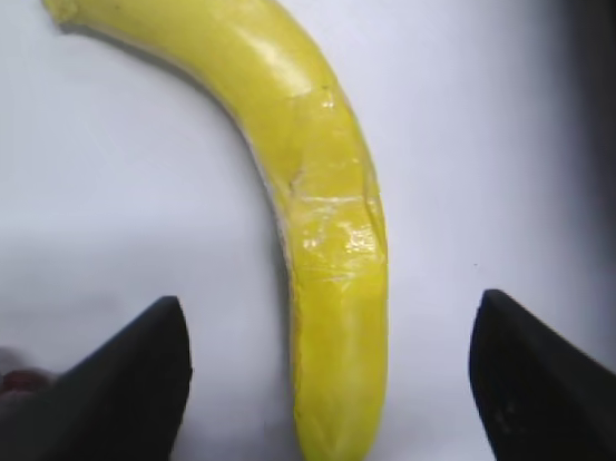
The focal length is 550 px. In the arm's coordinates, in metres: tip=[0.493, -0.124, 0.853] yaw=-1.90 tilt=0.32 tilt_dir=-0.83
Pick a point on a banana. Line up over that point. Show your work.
Banana: at (316, 213)
Spot straight below the gripper: (313, 298)
Offset right in the image ≈ 0.001 m
Offset up in the image ≈ 0.024 m
Image right, in the arm's axes = (cos(yaw), sin(yaw)) = (cos(-1.90), sin(-1.90)) = (-0.323, -0.946)
Image up, in the arm's axes = (-sin(yaw), cos(yaw)) = (0.946, -0.323)
Move = offset right * image right + offset up * image up = 0.001 * (-0.323, -0.946) + 0.024 * (0.946, -0.323) = (0.022, -0.009) m
New position = tip + move = (0.493, -0.124) + (0.022, -0.009) = (0.515, -0.133) m
Length of the move = sqrt(0.022^2 + (-0.009)^2) = 0.024 m
Lined up already (within 0.02 m)? 0.024 >= 0.02, so no
